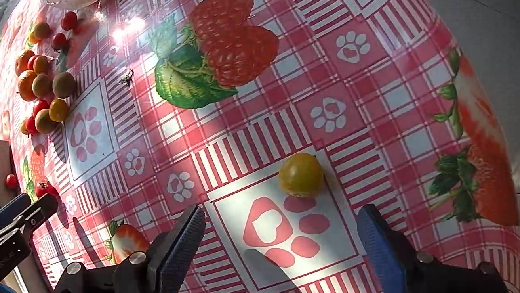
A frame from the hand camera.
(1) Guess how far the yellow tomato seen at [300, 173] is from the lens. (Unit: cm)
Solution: 11.2
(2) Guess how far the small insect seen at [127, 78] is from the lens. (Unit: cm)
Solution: 14.4
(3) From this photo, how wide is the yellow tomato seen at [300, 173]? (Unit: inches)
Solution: 0.9
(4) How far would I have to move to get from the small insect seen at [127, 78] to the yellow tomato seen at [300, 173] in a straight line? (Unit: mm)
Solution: 136
